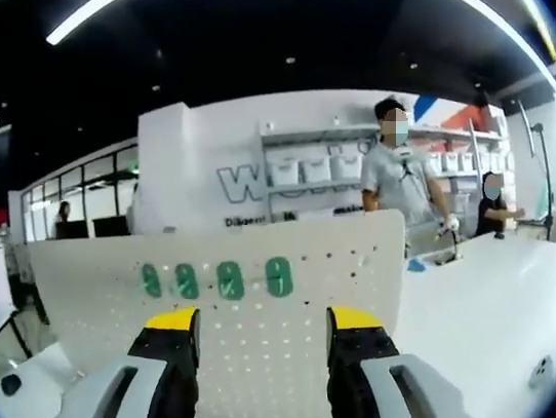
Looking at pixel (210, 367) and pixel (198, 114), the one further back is pixel (198, 114).
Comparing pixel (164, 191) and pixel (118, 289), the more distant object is pixel (164, 191).
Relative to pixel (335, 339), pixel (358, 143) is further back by 259 centimetres.
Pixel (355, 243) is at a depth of 22 centimetres.
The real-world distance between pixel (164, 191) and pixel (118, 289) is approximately 258 centimetres.
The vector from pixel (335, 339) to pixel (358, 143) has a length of 294 centimetres.
